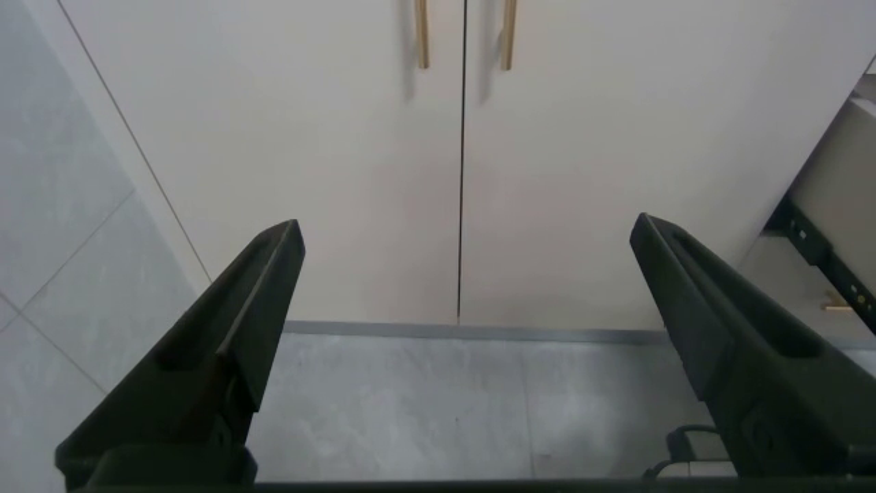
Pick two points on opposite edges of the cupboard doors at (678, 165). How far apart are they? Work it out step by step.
True size ≈ 37.8 cm
Opposite edges: (464, 165), (801, 165)
Apparent size = 801 - 464 = 337 px
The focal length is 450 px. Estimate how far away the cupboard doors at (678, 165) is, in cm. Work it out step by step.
Distance from the camera = focal length * true size / apparent size = 450 * 37.8 / 337 = 50.5 cm
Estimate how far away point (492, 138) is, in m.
0.497
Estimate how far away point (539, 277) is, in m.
0.649
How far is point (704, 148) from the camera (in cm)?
49.0
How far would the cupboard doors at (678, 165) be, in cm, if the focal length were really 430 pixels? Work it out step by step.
Distance from the camera = focal length * true size / apparent size = 430 * 37.8 / 337 = 48.2 cm
